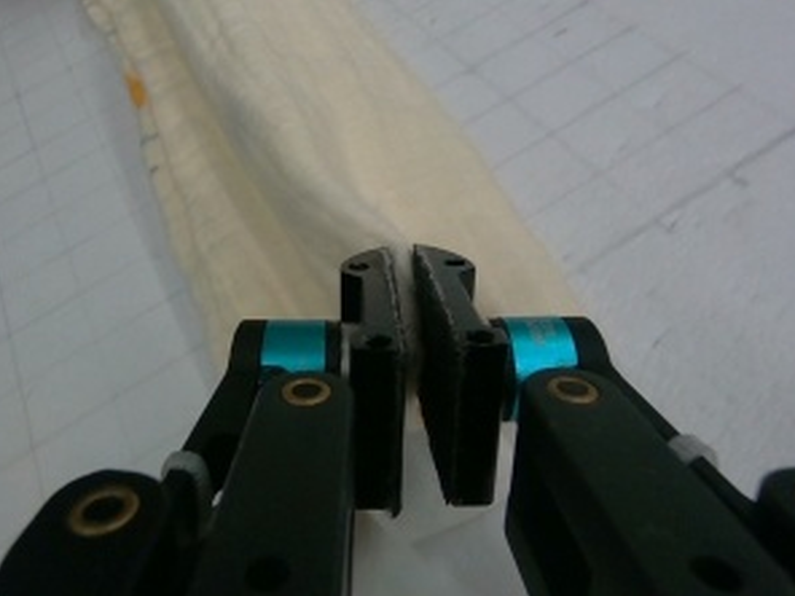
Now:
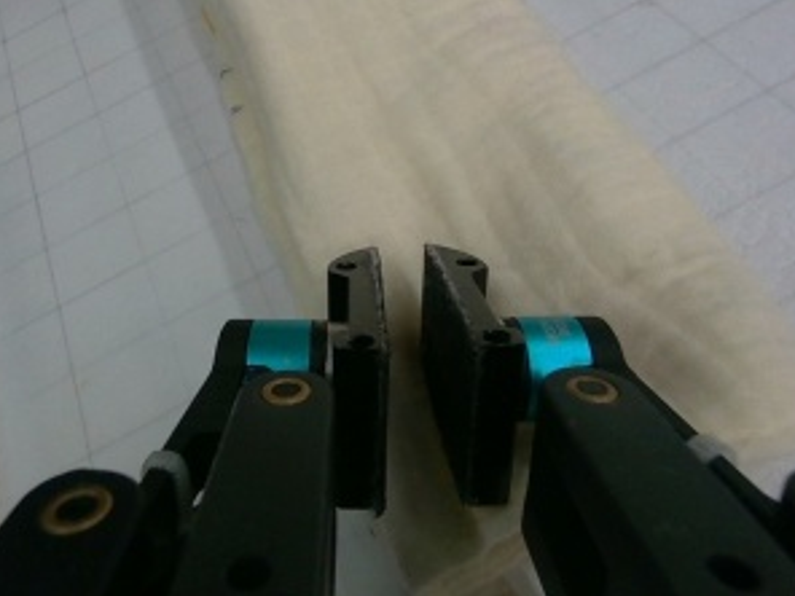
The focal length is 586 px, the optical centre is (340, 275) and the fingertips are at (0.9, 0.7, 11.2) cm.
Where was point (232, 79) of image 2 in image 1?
[156, 142]
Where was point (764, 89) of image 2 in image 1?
[547, 133]
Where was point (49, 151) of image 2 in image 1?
[4, 211]
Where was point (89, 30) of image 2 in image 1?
[39, 112]
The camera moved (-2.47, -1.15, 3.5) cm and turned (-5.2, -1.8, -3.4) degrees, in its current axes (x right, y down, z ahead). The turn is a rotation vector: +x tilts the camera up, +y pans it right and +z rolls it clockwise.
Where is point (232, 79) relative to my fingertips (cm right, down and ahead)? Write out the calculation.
Match in image 1: (156, 142)
Lens distortion: small
Corrected for the turn = (156, 142) rotated by (5.2, 1.8, 3.4) degrees = (181, 76)
Disparity in x = 181 - 232 = -51 px
Pixels from centre = 181 - 340 = -159 px
Depth = (focal length × move right - pixels from centre × move ahead) / disparity = (586 × (-2.47) - (-159) × 3.5) / (-51) = (-1447.42 - (-556.5)) / (-51) = -890.92 / (-51) = 17.5 cm
Right of the camera = (x - centre x) × depth / focal length = (232 - 340) × 17.5 / 586 = -3.2 cm
Down from the camera = (y - centre y) × depth / focal length = (79 - 275) × 17.5 / 586 = -5.9 cm
From the fingertips = (right, down, depth) - fingertips = (-3.2, -5.9, 17.5) - (0.9, 0.7, 11.2) = (-4.1, -6.6, 6.3) cm
Between the fingers? no
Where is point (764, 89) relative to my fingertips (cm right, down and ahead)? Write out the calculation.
Match in image 1: (547, 133)
Lens distortion: small
Corrected for the turn = (547, 133) rotated by (5.2, 1.8, 3.4) degrees = (584, 87)
Disparity in x = 584 - 764 = -180 px
Pixels from centre = 584 - 340 = 244 px
Depth = (focal length × move right - pixels from centre × move ahead) / disparity = (586 × (-2.47) - 244 × 3.5) / (-180) = (-1447.42 - 854) / (-180) = -2301.42 / (-180) = 12.8 cm
Right of the camera = (x - centre x) × depth / focal length = (764 - 340) × 12.8 / 586 = 9.3 cm
Down from the camera = (y - centre y) × depth / focal length = (89 - 275) × 12.8 / 586 = -4.1 cm
From the fingertips = (right, down, depth) - fingertips = (9.3, -4.1, 12.8) - (0.9, 0.7, 11.2) = (8.4, -4.8, 1.6) cm
Between the fingers? no
